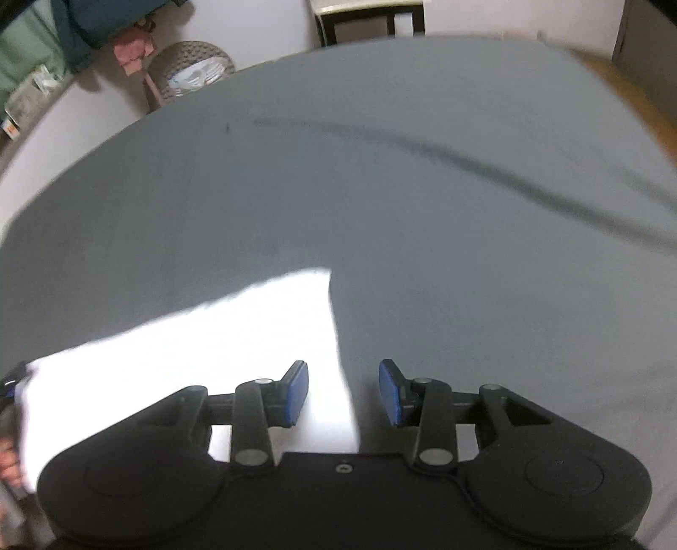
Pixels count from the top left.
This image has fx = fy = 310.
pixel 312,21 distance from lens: 115.2 cm.
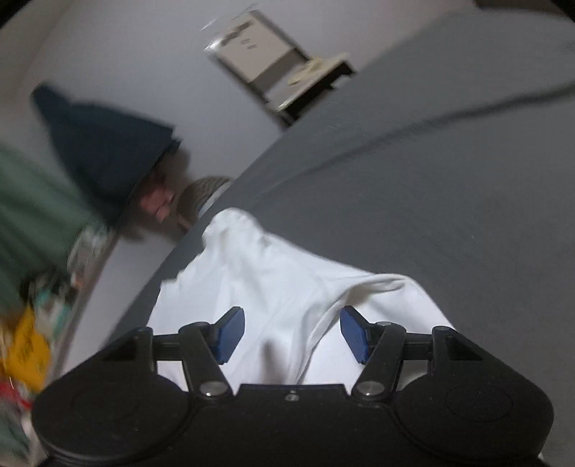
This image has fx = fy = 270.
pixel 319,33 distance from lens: 128.1 cm.
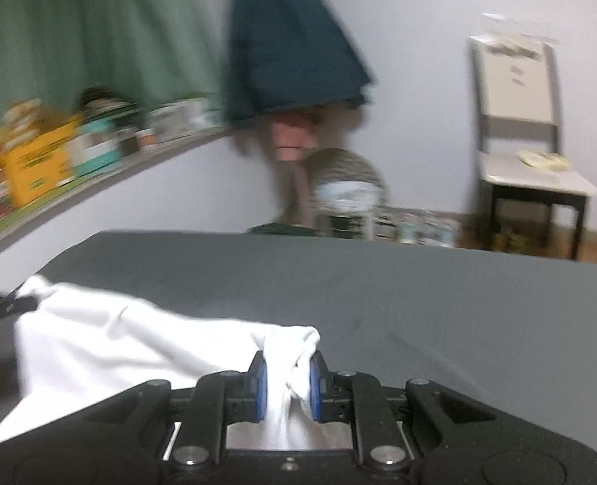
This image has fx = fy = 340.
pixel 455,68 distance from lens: 125.4 cm.
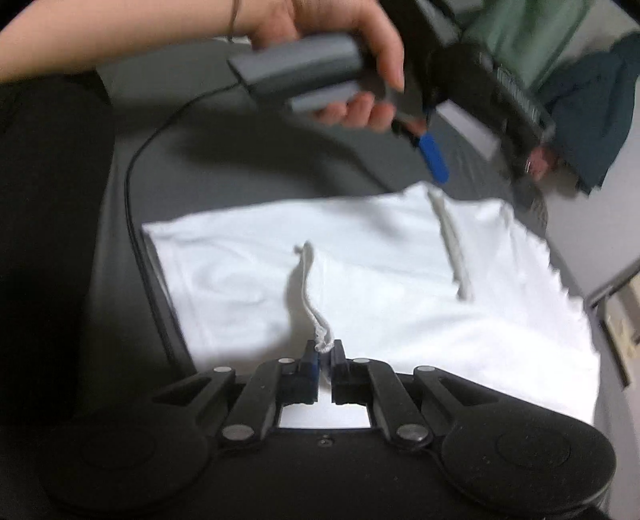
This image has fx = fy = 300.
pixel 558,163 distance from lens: 96.5 cm.
